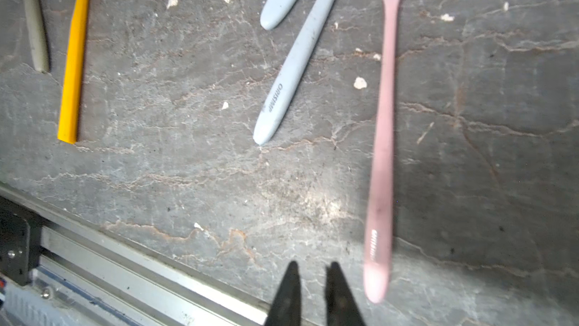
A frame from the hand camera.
<question>Would the grey handle located at (31, 0) remain out ahead of the end effector after it moves 9.3 cm forward?</question>
<answer>yes</answer>
<question>fingers to the pink toothbrush located at (378, 222) how far
Answer in cm. Answer in a sentence.</question>
<answer>Distance from the claw tips to the pink toothbrush located at (378, 222) is estimated at 6.3 cm.</answer>
<question>Need to align with the grey handle located at (31, 0): what's my horizontal and vertical correction (cm)? Answer in a sentence.</question>
<answer>Depth aside, aligning with the grey handle located at (31, 0) needs a move of 28.0 cm left and 9.1 cm up.</answer>
